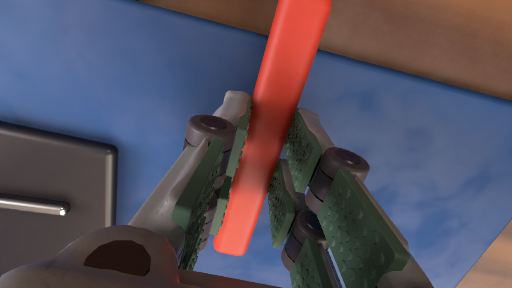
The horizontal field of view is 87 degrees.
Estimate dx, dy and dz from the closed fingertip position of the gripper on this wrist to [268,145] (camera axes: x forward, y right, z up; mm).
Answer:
(3, 4, 7)

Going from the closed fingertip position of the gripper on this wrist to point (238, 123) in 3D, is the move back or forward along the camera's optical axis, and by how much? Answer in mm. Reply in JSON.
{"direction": "back", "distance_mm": 33}

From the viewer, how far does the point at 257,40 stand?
14.0cm

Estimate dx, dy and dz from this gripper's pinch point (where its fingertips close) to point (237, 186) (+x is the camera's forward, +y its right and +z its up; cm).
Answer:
(1.4, -1.2, -1.5)

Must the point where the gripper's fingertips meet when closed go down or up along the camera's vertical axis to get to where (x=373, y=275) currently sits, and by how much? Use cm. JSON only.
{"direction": "down", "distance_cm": 2.1}

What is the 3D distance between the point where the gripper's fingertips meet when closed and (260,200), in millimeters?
29

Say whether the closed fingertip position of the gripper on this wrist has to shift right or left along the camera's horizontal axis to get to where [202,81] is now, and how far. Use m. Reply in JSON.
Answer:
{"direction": "left", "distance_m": 0.032}

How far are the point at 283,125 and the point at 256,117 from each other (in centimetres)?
1.3

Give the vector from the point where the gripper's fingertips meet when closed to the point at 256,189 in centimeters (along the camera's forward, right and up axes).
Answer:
(1.5, -0.2, -1.6)

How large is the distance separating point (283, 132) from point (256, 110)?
17 millimetres

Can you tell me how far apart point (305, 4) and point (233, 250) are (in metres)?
0.135

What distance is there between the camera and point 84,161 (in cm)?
15.9

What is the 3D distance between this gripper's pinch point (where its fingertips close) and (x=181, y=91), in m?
0.062

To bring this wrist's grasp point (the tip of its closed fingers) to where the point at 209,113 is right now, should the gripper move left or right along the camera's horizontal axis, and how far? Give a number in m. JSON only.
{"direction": "left", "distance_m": 0.029}

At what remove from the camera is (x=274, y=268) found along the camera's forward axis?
210mm

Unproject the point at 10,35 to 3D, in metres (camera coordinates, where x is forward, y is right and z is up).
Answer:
(0.139, -0.126, 0.056)

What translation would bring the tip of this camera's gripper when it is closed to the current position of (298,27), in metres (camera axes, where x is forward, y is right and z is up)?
(-0.019, 0.015, 0.055)

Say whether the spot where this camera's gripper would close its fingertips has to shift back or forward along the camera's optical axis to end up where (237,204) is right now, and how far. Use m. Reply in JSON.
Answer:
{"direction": "forward", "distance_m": 0.019}

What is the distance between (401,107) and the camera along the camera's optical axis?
155 millimetres

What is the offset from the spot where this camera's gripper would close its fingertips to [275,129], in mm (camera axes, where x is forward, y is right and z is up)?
(0, 7, 15)
